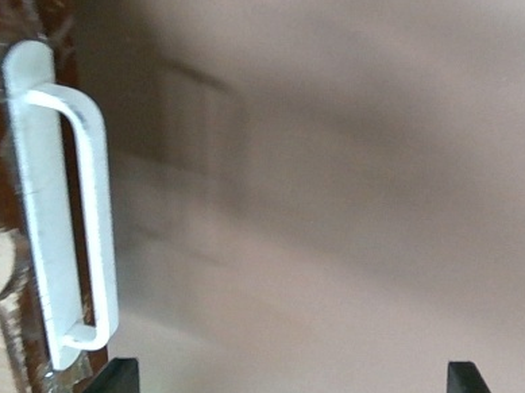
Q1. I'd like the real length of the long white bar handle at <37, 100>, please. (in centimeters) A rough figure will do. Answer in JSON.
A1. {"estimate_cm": 18}

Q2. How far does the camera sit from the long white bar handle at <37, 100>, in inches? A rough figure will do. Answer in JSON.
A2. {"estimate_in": 10}

